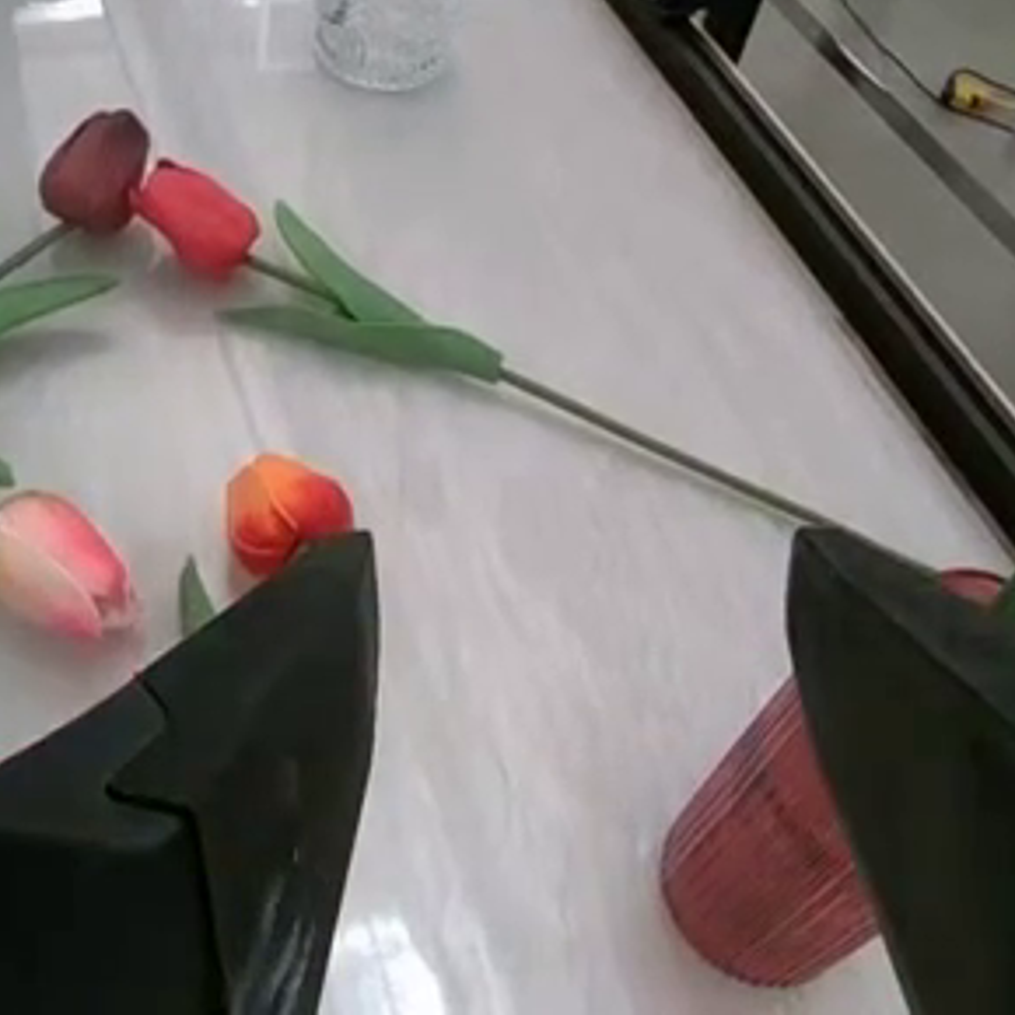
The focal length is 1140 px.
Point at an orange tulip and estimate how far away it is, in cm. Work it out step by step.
Position in the image: (281, 495)
Edges: (228, 534), (330, 479)
Apparent span = sqrt((330 - 228)^2 + (534 - 479)^2) = 116 px
Actual span: about 3.3 cm
Distance from the camera = focal length * actual span / apparent span = 1140 * 3.3 / 116 = 32.4 cm
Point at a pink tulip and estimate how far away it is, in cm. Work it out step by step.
Position in the image: (50, 565)
Edges: (14, 615), (96, 533)
Apparent span = sqrt((96 - 14)^2 + (615 - 533)^2) = 116 px
Actual span: about 2.9 cm
Distance from the camera = focal length * actual span / apparent span = 1140 * 2.9 / 116 = 28.5 cm
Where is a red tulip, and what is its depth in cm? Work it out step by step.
Position in the image: (204, 222)
Edges: (144, 180), (244, 257)
Apparent span = sqrt((244 - 144)^2 + (257 - 180)^2) = 126 px
Actual span: about 4.5 cm
Distance from the camera = focal length * actual span / apparent span = 1140 * 4.5 / 126 = 40.7 cm
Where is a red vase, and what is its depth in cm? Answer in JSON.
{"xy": [771, 911], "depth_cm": 25.7}
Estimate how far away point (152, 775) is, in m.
0.06
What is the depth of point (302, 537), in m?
0.32
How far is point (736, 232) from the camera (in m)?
0.50
